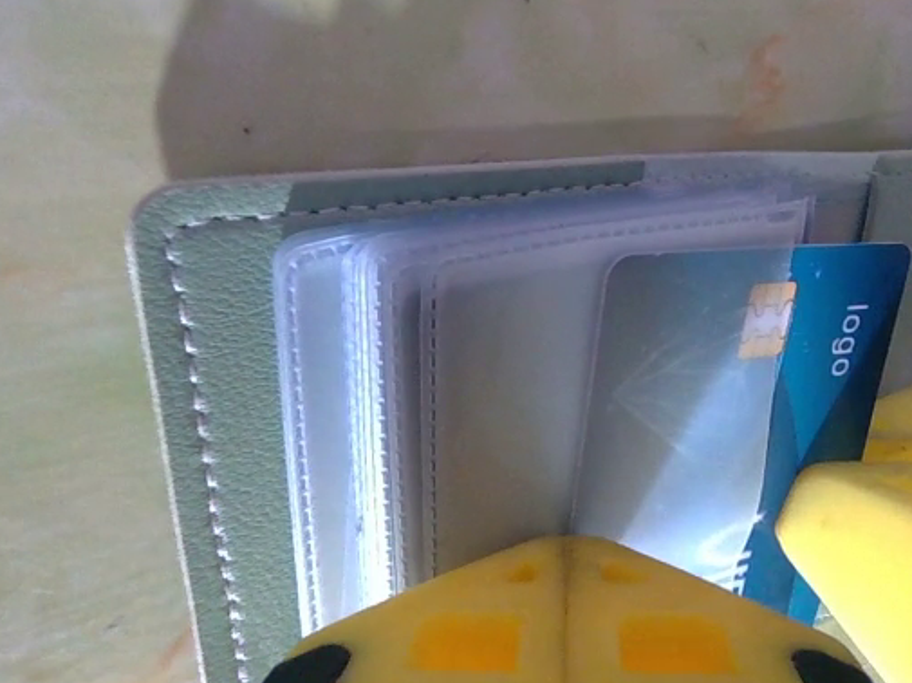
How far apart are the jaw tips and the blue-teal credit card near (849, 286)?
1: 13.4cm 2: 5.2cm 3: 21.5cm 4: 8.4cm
2
